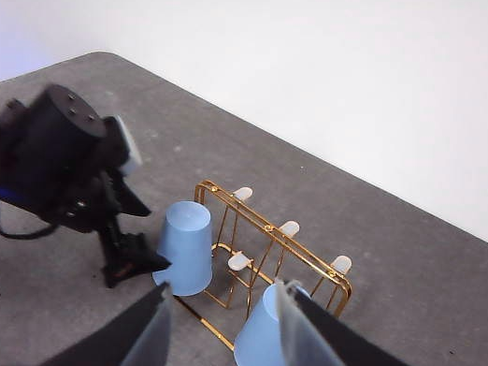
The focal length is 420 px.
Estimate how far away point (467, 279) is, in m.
0.714
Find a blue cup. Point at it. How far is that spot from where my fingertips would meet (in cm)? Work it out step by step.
Where the fingertips would meet: pixel (236, 311), depth ≈ 12.3 cm
Blue cup: pixel (184, 243), depth ≈ 50.6 cm
Ahead = object depth - fingertip depth = 50.6 - 12.3 = 38.3 cm
Right of the fingertips ≈ -5.9 cm
Down from the fingertips ≈ 1.1 cm
Total distance = √(ahead² + right² + down²) = √(38.3² + (-5.9)² + 1.1²) = 38.8 cm
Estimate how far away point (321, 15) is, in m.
0.754
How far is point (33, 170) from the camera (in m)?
0.365
